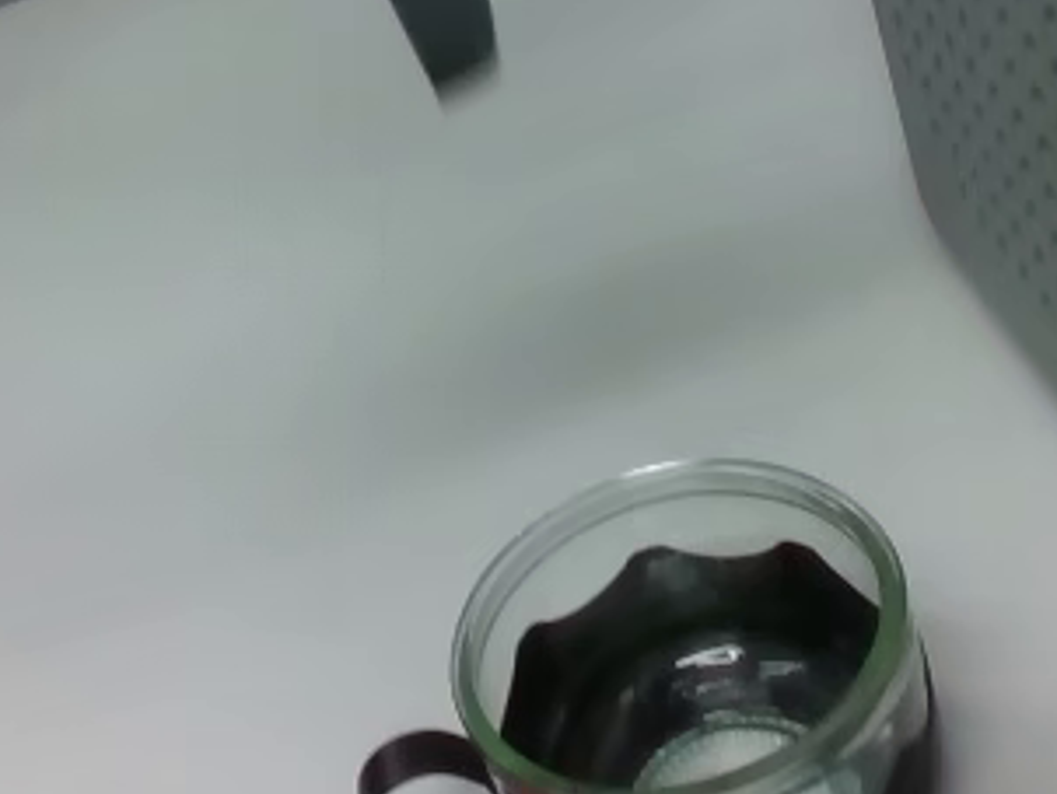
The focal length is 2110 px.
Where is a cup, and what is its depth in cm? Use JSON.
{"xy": [694, 676], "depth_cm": 37.6}
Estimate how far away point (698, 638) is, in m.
0.375
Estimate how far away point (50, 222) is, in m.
0.599
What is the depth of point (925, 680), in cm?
34.1
